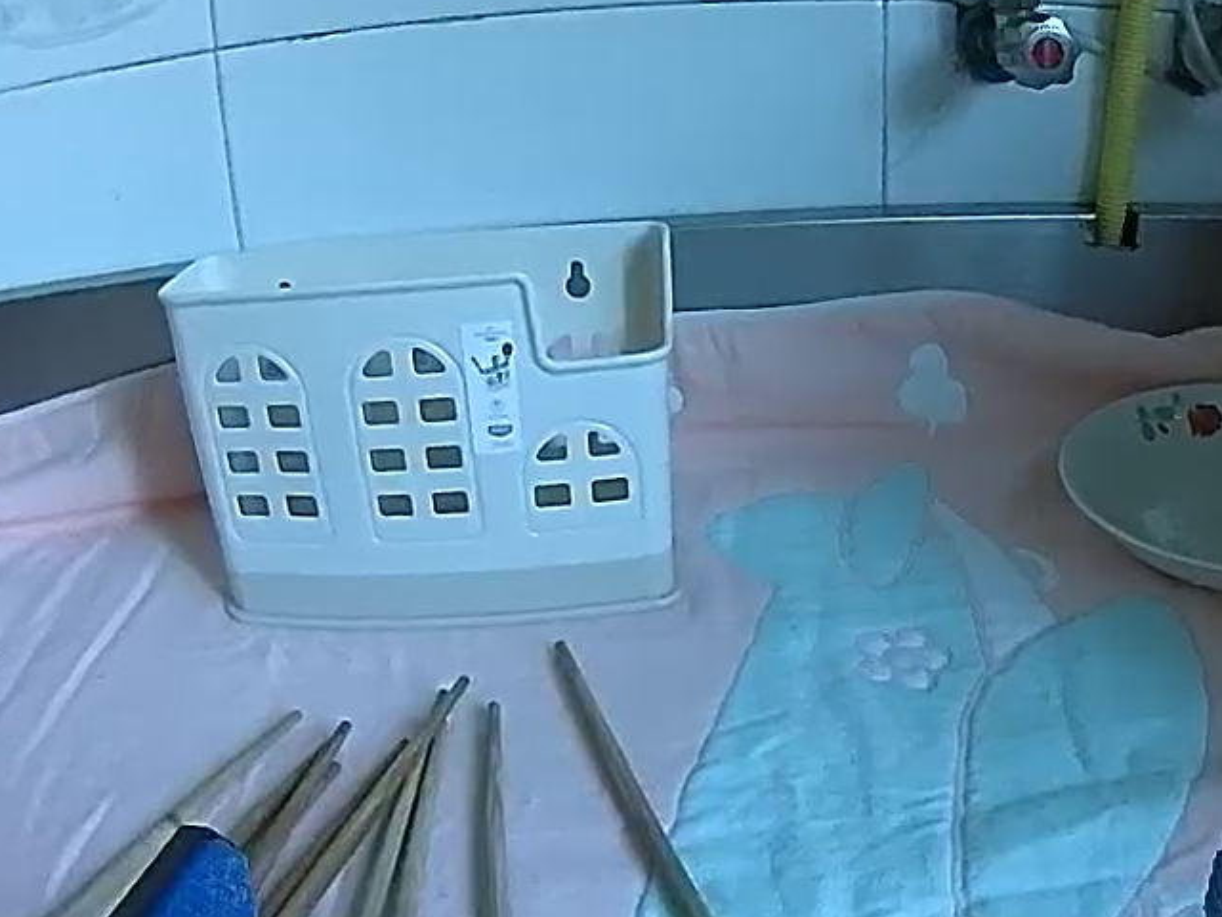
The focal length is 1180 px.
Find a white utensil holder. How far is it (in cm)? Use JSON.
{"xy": [432, 426], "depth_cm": 42.6}
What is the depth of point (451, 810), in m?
0.365
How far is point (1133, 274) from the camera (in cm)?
59.0
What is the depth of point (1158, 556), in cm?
46.0
